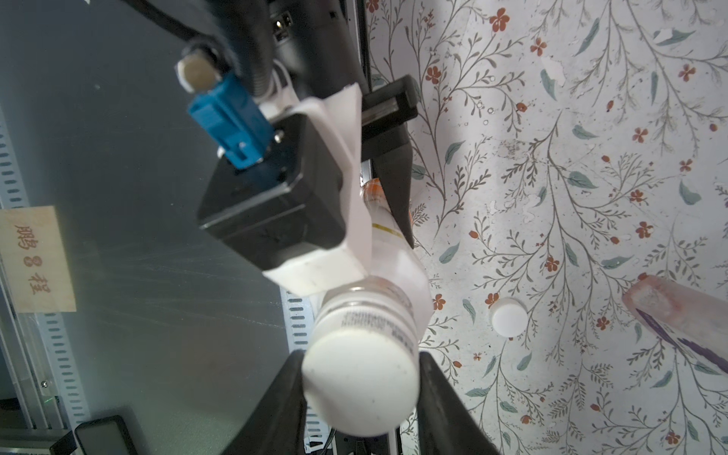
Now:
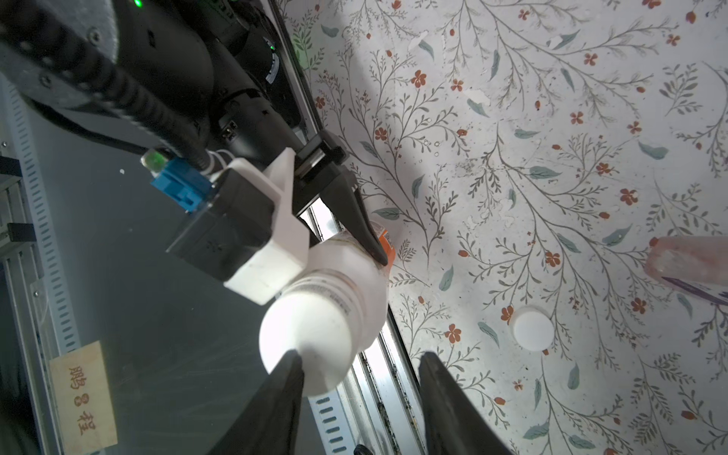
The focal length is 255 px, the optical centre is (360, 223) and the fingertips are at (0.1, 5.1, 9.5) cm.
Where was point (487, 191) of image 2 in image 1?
[521, 181]
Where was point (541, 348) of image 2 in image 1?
[509, 335]
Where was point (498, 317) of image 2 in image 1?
[482, 300]
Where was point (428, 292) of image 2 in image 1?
[427, 260]
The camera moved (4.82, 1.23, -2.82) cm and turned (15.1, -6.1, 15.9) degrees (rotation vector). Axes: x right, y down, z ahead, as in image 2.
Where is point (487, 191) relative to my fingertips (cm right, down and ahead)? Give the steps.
In image 1: (521, 181)
Lens distortion: small
Corrected for the turn = (521, 181) rotated by (-15.1, 6.1, -15.9) degrees = (546, 199)
Parallax in x = 546 - 487 = 59 px
Pixels from centre = 546 - 360 = 186 px
Depth = (focal length * move right - pixels from centre * move ahead) / parallax = (255 * 4.82 - 186 * (-2.82)) / 59 = (1229.1 - (-524.52)) / 59 = 1753.62 / 59 = 29.7 cm
Right of the camera ≈ 14.8 cm
Down from the camera ≈ -3.5 cm
From the fingertips = (right, down, depth) - fingertips = (14.8, -3.5, 29.7) - (0.1, 5.1, 9.5) = (14.7, -8.6, 20.2) cm
Would closing now pinch that exact spot? no
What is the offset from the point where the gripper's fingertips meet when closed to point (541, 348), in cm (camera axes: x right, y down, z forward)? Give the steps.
In image 1: (509, 335)
Lens distortion: small
Corrected for the turn = (509, 335) rotated by (-15.1, 6.1, -15.9) degrees = (618, 377)
Parallax in x = 618 - 541 = 77 px
Pixels from centre = 618 - 360 = 258 px
Depth = (focal length * move right - pixels from centre * move ahead) / parallax = (255 * 4.82 - 258 * (-2.82)) / 77 = (1229.1 - (-727.56)) / 77 = 1956.66 / 77 = 25.4 cm
Right of the camera ≈ 18.0 cm
Down from the camera ≈ 11.7 cm
From the fingertips = (right, down, depth) - fingertips = (18.0, 11.7, 25.4) - (0.1, 5.1, 9.5) = (17.9, 6.6, 15.9) cm
Would closing now pinch that exact spot? no
